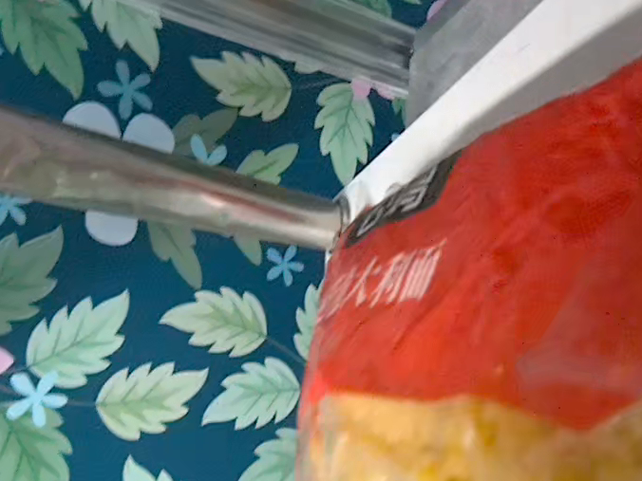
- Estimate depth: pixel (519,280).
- About 11.0 cm
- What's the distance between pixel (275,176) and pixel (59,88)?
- About 14.9 cm
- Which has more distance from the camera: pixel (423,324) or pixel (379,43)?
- Pixel (379,43)
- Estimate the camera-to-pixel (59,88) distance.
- About 46.7 cm
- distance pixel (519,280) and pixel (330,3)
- About 42.6 cm
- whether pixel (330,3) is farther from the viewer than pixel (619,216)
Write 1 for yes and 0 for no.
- 1
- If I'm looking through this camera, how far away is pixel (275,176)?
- About 50.6 cm
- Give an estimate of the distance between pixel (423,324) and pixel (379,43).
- About 42.5 cm
